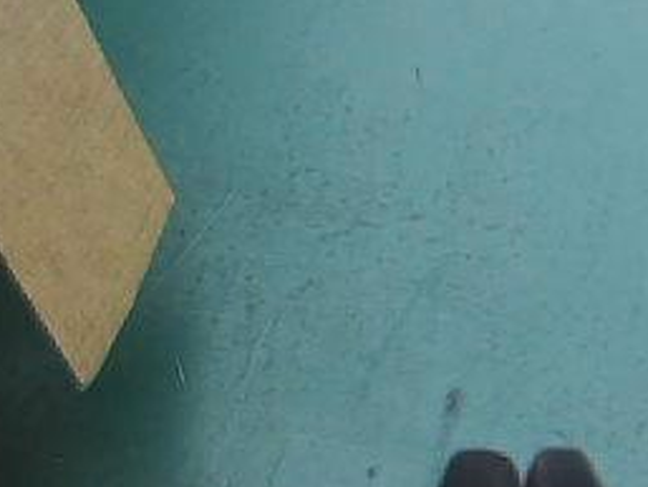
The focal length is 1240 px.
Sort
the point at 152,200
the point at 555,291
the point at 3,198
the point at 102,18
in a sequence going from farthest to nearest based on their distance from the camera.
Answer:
1. the point at 102,18
2. the point at 555,291
3. the point at 152,200
4. the point at 3,198

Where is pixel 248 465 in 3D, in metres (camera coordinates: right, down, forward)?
(-0.025, 0.075, 0.430)

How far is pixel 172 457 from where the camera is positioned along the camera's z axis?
0.43 m

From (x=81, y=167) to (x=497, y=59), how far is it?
217 mm

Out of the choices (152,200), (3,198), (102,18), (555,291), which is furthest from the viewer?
(102,18)

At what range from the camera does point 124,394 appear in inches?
17.46

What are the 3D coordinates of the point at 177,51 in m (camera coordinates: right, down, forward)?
(-0.058, -0.077, 0.514)

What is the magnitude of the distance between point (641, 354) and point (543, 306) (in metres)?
0.04

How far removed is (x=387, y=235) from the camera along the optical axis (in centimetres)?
47.2

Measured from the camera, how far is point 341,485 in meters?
0.43

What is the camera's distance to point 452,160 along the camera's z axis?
0.49 m

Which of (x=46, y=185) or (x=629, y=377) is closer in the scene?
(x=46, y=185)

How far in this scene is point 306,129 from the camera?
1.627 ft

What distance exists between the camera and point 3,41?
1.059 ft

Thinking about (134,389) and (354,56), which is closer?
(134,389)

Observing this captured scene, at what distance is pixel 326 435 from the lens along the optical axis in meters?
0.43

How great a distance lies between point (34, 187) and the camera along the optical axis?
1.089 feet

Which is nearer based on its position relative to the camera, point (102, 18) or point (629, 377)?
point (629, 377)

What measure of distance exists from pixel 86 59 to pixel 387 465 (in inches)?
6.64

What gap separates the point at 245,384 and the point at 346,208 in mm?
80

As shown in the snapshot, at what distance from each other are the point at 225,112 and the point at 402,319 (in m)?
0.11

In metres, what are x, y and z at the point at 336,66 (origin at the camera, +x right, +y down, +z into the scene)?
(0.005, -0.072, 0.511)

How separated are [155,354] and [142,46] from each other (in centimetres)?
13.5
